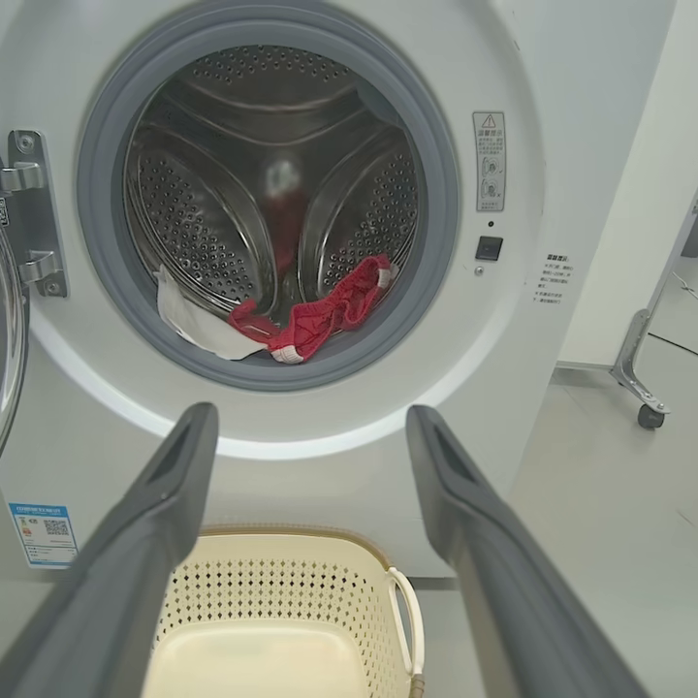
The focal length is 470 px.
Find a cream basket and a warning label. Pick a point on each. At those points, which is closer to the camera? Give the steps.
Cream basket: at (278, 626), depth ≈ 51.7 cm
Warning label: at (490, 119), depth ≈ 35.7 cm
Comparison: 35.7 < 51.7
Closer to the camera: warning label
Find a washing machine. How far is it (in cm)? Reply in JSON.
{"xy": [20, 161], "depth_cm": 33.6}
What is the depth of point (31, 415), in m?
0.444
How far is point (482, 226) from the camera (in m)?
0.395
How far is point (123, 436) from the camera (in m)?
0.460
